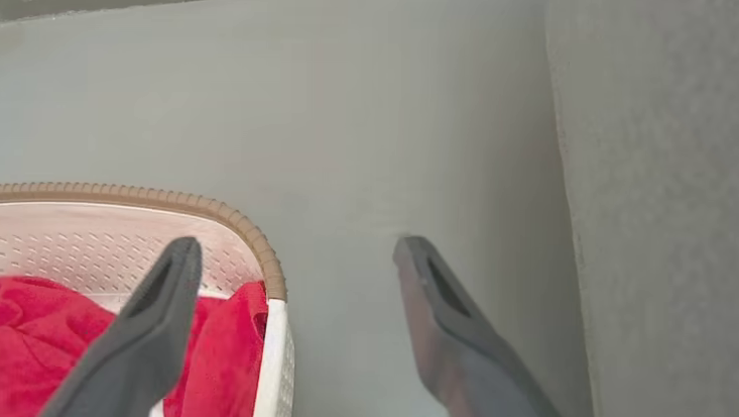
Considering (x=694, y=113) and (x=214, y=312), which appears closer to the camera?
(x=694, y=113)

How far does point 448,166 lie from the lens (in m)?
0.431

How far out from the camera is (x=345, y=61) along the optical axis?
0.493 m

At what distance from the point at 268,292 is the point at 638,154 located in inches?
6.51

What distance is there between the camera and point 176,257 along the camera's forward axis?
93 mm

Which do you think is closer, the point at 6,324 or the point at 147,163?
the point at 6,324

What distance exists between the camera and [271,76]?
1.611 feet

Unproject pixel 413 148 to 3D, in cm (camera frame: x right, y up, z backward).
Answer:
(3.8, 5.1, -44.1)

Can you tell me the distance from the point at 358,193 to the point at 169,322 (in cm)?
34.6

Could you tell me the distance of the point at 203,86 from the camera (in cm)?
49.2

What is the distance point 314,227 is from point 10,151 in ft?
1.147

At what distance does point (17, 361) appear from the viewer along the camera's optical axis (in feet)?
0.912

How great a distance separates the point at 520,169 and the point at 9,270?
0.408 metres

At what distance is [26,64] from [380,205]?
18.29 inches

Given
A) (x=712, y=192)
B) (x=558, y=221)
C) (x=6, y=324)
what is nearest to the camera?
(x=712, y=192)

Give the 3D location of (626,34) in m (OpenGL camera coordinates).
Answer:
(0.102, 0.069, -0.215)

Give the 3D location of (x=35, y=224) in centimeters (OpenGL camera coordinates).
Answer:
(-22.3, -1.1, -30.0)

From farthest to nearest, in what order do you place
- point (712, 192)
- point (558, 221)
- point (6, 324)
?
1. point (558, 221)
2. point (6, 324)
3. point (712, 192)

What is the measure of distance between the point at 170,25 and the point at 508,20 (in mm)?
360

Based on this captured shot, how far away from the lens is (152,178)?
1.449ft

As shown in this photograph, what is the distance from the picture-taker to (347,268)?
0.391 metres

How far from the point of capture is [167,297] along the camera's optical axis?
0.084 meters

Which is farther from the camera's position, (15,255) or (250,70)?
(250,70)
